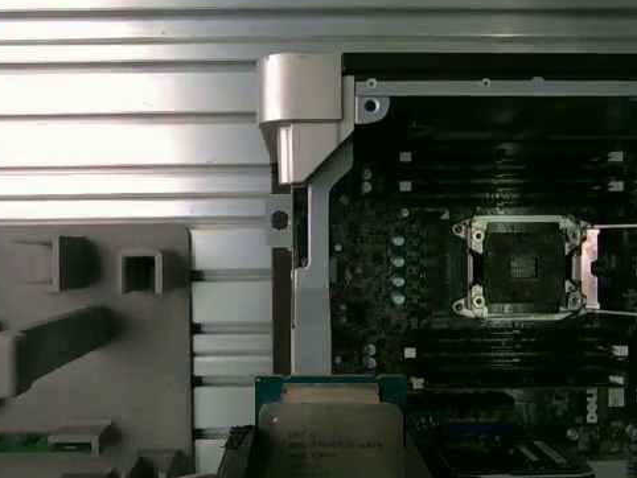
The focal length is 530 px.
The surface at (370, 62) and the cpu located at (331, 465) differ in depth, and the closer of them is the cpu located at (331, 465).
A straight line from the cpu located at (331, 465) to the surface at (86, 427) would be twenty-nine centimetres long.
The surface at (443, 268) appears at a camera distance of thirty-eight centimetres.
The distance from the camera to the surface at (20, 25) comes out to thirty-nine centimetres.
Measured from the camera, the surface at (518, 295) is thirty-eight centimetres away.
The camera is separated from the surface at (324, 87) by twenty-three centimetres.
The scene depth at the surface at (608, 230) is thirty-nine centimetres.
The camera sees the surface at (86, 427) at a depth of thirty-seven centimetres.
